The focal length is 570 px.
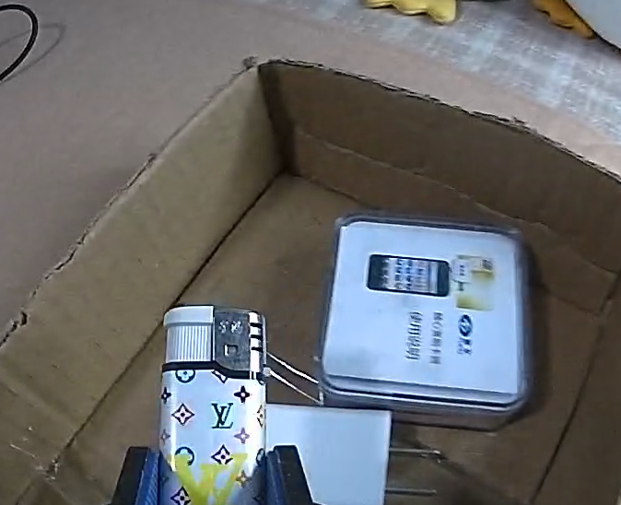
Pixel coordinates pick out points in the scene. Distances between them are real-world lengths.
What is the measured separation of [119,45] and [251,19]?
3.39 inches

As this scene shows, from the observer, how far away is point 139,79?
1.026ft

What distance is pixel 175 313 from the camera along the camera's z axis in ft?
0.405

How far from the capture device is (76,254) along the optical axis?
0.557ft

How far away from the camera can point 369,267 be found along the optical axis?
193 millimetres

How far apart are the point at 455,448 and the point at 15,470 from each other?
0.510 ft

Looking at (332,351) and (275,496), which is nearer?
(275,496)

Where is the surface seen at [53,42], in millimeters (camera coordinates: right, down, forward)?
(-173, -153, 352)

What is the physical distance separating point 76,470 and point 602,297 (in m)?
0.210

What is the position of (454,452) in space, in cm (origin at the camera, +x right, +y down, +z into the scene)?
(5.1, 6.6, 18.0)

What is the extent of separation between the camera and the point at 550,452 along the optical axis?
0.578 ft

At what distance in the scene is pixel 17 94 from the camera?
324 mm

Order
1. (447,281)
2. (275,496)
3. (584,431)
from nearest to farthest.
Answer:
1. (275,496)
2. (584,431)
3. (447,281)

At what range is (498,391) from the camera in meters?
0.165

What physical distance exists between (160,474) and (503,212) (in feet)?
0.510

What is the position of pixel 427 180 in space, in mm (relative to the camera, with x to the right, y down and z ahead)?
(46, -28, 217)

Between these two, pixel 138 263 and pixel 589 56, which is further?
pixel 589 56

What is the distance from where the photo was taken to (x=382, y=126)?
0.211m

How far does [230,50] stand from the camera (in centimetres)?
32.0

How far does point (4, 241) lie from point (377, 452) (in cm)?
20.8

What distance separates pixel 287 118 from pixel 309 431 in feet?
0.425

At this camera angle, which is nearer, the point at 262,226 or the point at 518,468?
the point at 518,468

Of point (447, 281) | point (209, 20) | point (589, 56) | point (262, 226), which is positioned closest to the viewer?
point (447, 281)
